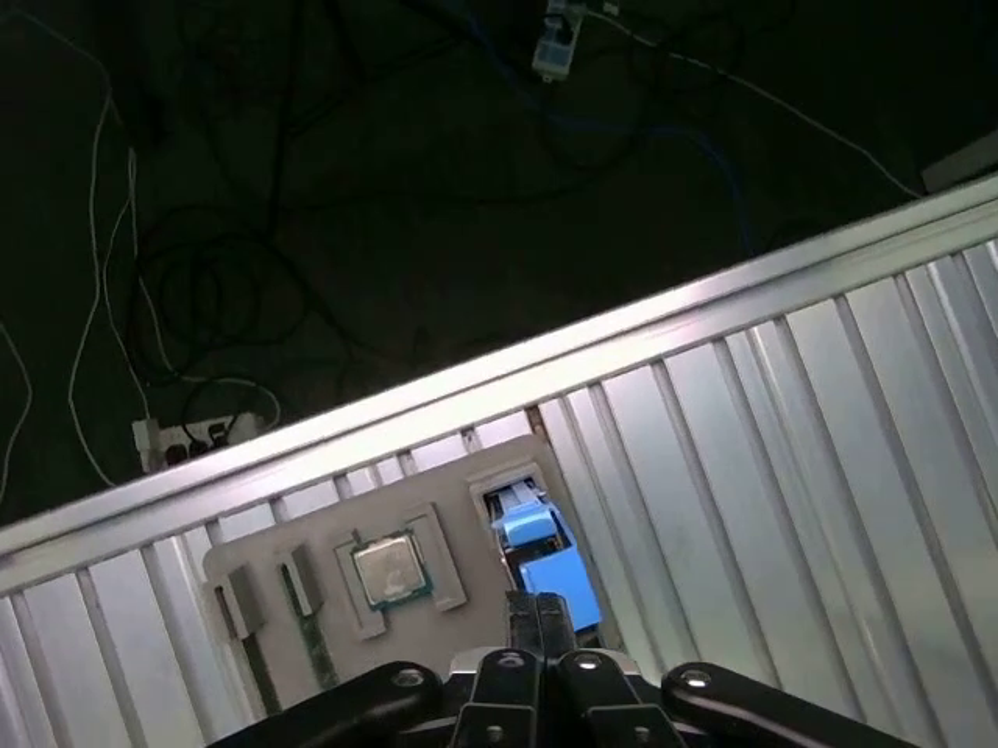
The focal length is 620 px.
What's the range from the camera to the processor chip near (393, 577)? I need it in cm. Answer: 33.8 centimeters.
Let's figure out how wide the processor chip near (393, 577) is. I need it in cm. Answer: Close to 3.3 centimeters.
